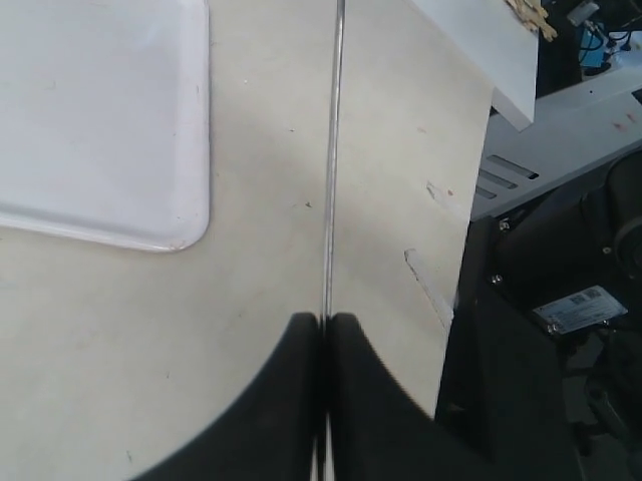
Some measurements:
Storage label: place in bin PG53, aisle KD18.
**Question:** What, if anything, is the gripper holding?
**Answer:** A thin metal rod

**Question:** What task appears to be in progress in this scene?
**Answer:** The robot appears to be handling a thin metal rod above a work surface.

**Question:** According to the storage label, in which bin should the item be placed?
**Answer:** The item should be placed in bin PG53.

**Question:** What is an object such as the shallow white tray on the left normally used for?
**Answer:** It is normally used for holding or carrying small items.

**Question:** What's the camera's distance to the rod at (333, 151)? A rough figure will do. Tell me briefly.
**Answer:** Close to 42 centimetres.

